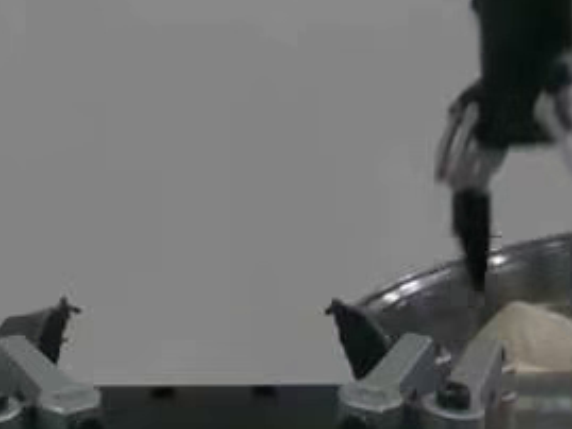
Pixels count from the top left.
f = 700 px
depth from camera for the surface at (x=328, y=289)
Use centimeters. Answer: Approximately 71.6 cm.
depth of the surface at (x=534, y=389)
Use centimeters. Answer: Somewhere near 32.1 cm.
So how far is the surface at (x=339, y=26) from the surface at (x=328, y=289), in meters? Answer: Close to 0.258 m.
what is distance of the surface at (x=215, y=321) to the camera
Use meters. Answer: The depth is 0.692 m.
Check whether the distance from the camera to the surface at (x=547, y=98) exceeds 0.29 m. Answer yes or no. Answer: yes
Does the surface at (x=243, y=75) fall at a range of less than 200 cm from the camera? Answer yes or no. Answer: yes
